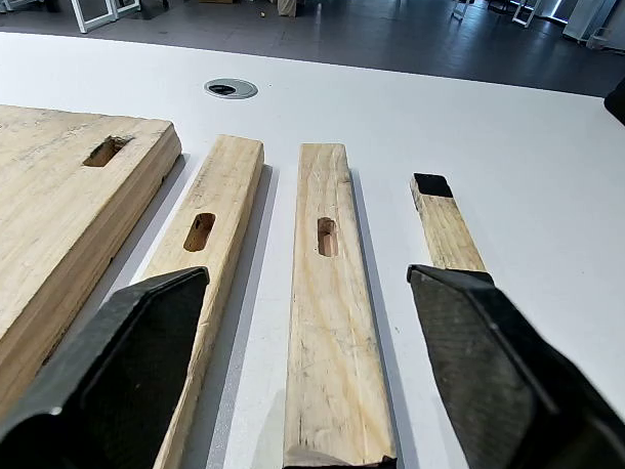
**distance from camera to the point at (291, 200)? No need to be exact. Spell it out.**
twenty-three centimetres

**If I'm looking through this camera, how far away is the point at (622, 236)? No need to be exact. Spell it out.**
twenty-four centimetres

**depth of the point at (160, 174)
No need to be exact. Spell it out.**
twenty-two centimetres

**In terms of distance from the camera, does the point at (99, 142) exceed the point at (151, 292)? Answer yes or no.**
yes

